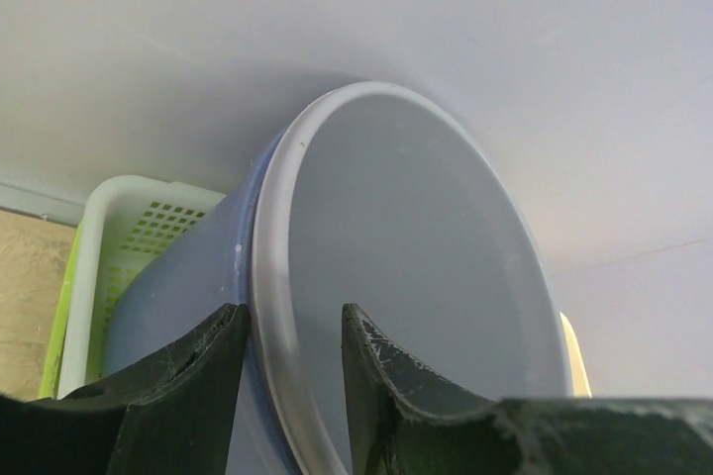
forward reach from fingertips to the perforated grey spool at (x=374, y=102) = perforated grey spool not found
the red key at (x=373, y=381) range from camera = can't see any red key
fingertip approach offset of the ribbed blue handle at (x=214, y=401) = can't see any ribbed blue handle
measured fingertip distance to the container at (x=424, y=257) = 17.4 cm
